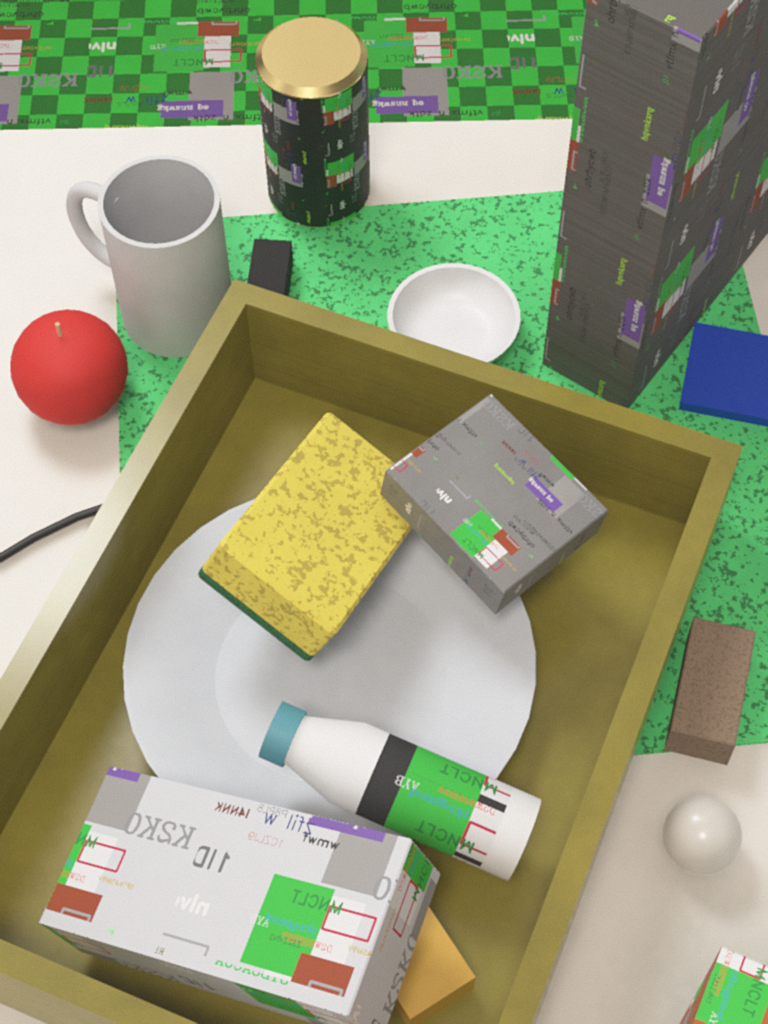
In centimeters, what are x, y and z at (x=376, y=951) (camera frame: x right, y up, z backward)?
(-0.3, -19.1, -74.1)

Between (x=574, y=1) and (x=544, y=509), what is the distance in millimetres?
1433

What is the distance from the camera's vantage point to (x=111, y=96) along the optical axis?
207.0 cm

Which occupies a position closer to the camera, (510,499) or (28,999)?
(28,999)

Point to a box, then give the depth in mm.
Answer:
[244,899], 771 mm

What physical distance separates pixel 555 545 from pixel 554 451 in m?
0.10

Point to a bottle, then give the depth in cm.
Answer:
(405,788), 81.4 cm

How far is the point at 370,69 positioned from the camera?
2091mm

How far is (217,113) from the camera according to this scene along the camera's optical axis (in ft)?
6.74

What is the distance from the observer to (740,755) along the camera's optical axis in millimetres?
900

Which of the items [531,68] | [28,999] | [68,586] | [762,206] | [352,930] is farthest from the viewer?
[531,68]

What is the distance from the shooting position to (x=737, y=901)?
859 mm

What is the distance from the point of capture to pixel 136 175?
0.99 meters

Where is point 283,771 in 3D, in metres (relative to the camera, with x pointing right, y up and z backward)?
(-0.052, -0.135, -0.887)

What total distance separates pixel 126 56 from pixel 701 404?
131.0 cm

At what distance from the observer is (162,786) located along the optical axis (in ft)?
2.69

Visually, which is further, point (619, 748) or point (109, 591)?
point (109, 591)

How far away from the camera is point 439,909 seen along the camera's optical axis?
852mm
